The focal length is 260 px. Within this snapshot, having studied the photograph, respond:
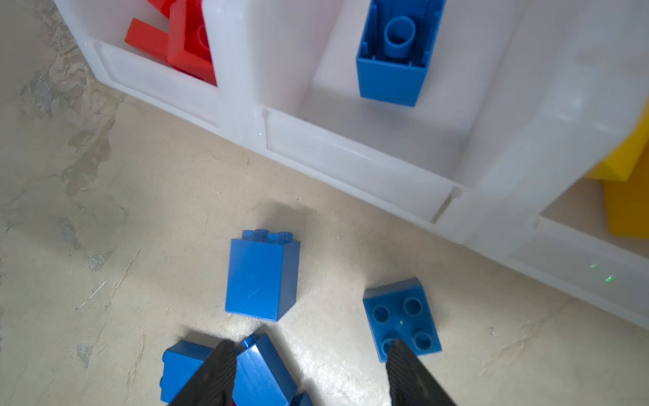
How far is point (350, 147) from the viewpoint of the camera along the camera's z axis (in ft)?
0.41

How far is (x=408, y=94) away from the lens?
14.4 centimetres

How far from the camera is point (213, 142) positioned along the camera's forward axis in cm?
19.2

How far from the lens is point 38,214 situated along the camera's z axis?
22.4 cm

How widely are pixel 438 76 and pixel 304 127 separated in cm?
8.8

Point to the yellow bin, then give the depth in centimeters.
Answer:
(591,266), 10.6 centimeters

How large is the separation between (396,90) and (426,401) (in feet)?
0.42

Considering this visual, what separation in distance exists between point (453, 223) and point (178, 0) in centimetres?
18.7

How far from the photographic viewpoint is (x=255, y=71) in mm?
118

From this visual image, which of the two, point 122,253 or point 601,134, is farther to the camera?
point 122,253

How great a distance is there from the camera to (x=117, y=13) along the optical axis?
0.17m

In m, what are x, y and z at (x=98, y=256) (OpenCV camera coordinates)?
(-0.186, 0.042, 0.208)

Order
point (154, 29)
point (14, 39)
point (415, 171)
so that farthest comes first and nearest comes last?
1. point (14, 39)
2. point (154, 29)
3. point (415, 171)

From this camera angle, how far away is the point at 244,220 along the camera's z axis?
0.603 ft

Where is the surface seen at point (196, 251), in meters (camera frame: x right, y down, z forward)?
(-0.094, 0.033, 0.190)

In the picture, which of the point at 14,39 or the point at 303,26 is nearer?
the point at 303,26

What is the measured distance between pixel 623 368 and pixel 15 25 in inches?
20.28

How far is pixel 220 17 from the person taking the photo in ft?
0.34
